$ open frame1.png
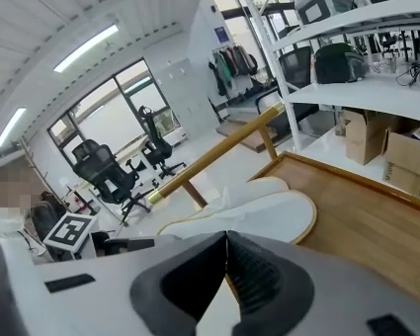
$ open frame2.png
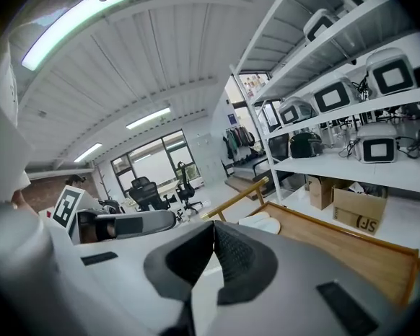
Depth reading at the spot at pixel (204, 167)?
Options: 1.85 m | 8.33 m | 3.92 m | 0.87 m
3.92 m

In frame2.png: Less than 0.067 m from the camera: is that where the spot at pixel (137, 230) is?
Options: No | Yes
No

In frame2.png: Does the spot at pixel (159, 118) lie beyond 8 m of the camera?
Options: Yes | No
No

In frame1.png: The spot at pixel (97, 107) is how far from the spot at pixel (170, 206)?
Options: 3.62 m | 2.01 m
3.62 m

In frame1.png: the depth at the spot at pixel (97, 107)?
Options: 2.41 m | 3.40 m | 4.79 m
3.40 m

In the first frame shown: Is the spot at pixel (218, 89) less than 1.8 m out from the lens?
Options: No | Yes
No

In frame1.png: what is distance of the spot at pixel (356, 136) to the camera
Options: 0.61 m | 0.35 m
0.61 m

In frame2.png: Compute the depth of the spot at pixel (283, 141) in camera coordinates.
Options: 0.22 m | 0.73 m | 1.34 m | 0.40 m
1.34 m

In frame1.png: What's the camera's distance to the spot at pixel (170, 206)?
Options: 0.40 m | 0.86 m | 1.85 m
1.85 m

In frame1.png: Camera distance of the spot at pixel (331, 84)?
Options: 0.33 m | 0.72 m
0.72 m

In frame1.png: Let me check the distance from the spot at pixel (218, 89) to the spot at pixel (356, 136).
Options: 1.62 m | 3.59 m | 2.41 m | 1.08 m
3.59 m

